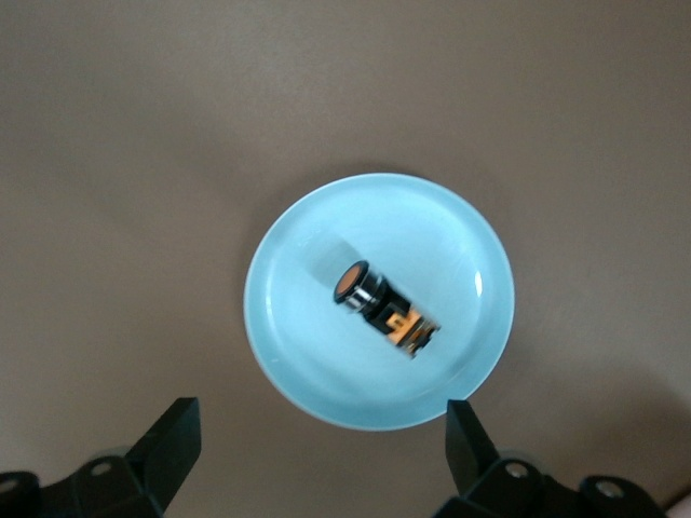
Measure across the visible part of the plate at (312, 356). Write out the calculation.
Actual span ≈ 18.7 cm
Edges: (268, 376), (489, 226)
Apparent span = sqrt((489 - 268)^2 + (376 - 226)^2) = 267 px
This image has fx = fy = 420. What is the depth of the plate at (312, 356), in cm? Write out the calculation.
Distance = focal length * actual span / apparent span = 420 * 18.7 / 267 = 29.4 cm
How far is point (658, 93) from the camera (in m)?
0.277
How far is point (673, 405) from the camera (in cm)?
32.6
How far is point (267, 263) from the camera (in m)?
0.290
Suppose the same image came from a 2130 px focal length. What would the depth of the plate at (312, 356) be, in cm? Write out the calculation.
Distance = focal length * actual span / apparent span = 2130 * 18.7 / 267 = 149.2 cm
